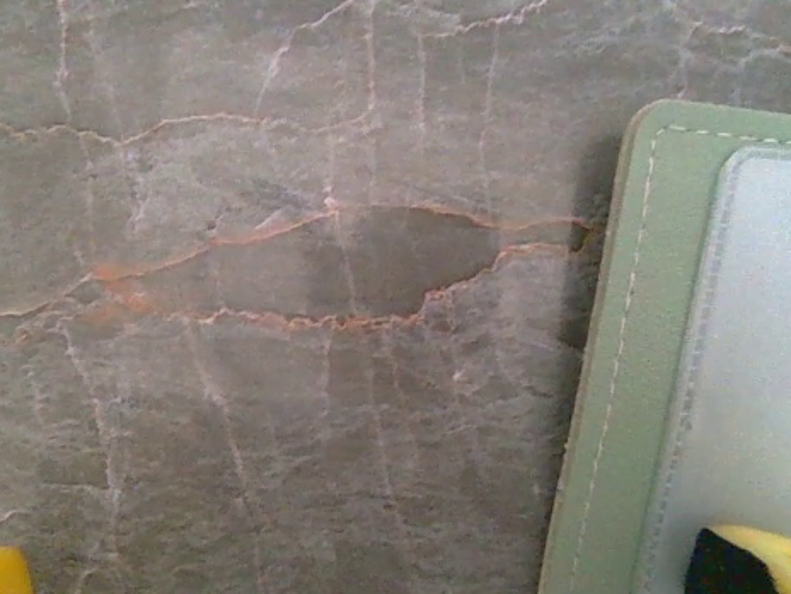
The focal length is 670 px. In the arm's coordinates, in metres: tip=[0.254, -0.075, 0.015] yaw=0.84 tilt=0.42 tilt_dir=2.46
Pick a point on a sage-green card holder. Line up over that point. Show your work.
Sage-green card holder: pixel (740, 395)
Where the gripper would land: (358, 543)
Error right in the image ~ 0.053 m
Error up in the image ~ 0.023 m
Image right, in the arm's axes = (cos(yaw), sin(yaw)) = (cos(0.84), sin(0.84)) = (0.667, 0.745)
Image up, in the arm's axes = (-sin(yaw), cos(yaw)) = (-0.745, 0.667)
Move = error right * image right + error up * image up = 0.053 * (0.667, 0.745) + 0.023 * (-0.745, 0.667) = (0.018, 0.055) m
New position = tip + move = (0.254, -0.075) + (0.018, 0.055) = (0.272, -0.020) m
Length of the move = sqrt(0.018**2 + 0.055**2) = 0.058 m
Already lined up (within 0.02 m)? 0.058 >= 0.02, so no
